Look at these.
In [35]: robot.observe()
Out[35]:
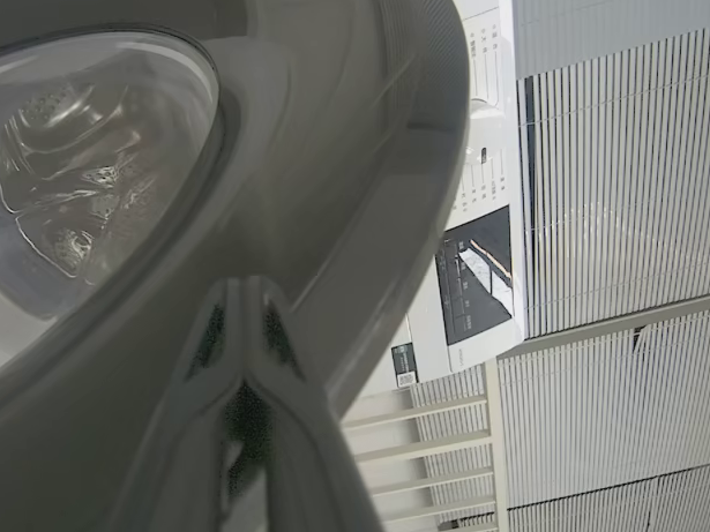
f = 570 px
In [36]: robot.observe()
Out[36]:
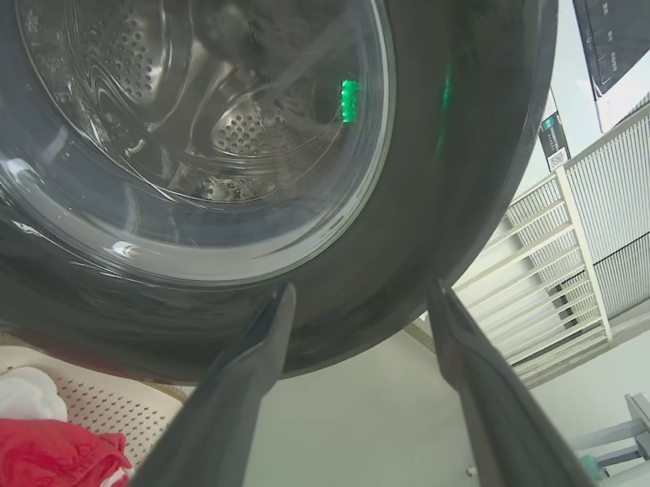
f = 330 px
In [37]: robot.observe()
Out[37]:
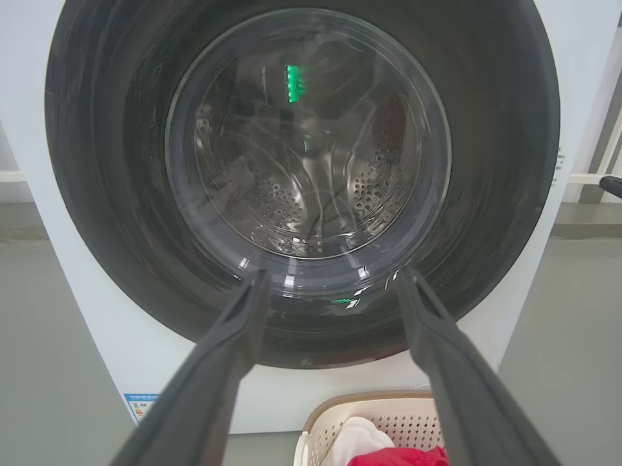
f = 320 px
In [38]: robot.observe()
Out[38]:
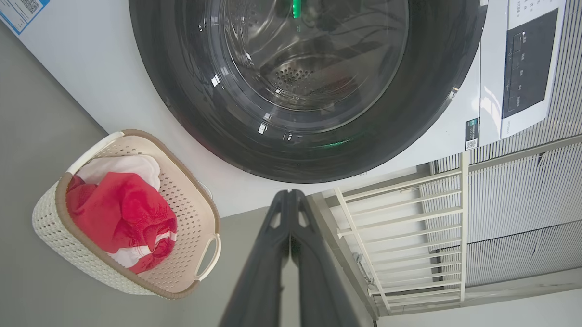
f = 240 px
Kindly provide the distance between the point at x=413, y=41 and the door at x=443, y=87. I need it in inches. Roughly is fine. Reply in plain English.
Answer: Between the point at x=413, y=41 and the door at x=443, y=87, the distance is 3 inches.
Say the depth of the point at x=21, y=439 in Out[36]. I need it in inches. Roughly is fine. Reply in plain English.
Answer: The camera's distance to the point at x=21, y=439 in Out[36] comes out to 13 inches.
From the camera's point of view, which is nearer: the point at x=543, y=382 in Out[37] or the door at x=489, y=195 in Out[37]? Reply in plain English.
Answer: Comparing the point at x=543, y=382 in Out[37] and the door at x=489, y=195 in Out[37], the smaller distance from the camera belongs to the door at x=489, y=195 in Out[37].
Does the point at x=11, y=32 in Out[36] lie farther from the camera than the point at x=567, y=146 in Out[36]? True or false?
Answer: False.
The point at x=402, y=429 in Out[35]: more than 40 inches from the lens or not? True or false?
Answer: True.
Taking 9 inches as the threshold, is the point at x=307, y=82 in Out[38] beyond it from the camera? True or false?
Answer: True.
